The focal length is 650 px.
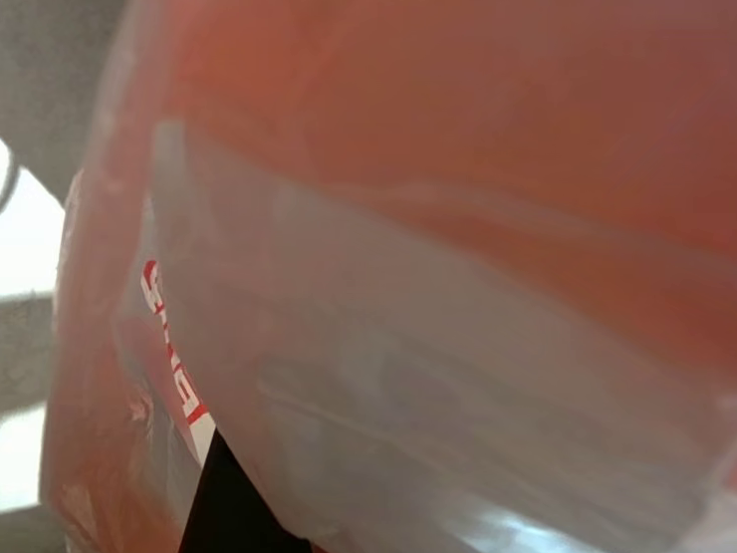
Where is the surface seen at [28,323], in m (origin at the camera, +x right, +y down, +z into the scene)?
(-0.204, 0.027, 0.365)

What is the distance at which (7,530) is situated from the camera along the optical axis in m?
0.448

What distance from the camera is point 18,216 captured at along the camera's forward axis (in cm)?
33.3

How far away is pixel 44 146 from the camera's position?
32.3 centimetres

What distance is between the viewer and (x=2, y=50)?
0.292m

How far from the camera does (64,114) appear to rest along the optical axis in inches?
12.58

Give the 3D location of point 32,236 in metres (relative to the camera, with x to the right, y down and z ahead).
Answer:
(-0.188, -0.023, 0.342)

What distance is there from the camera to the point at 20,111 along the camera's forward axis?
1.013ft

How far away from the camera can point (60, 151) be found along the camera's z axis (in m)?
0.328

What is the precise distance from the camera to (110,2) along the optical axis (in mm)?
305

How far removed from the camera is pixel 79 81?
316mm

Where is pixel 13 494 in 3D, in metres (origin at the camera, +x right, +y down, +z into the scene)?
(-0.255, 0.156, 0.431)
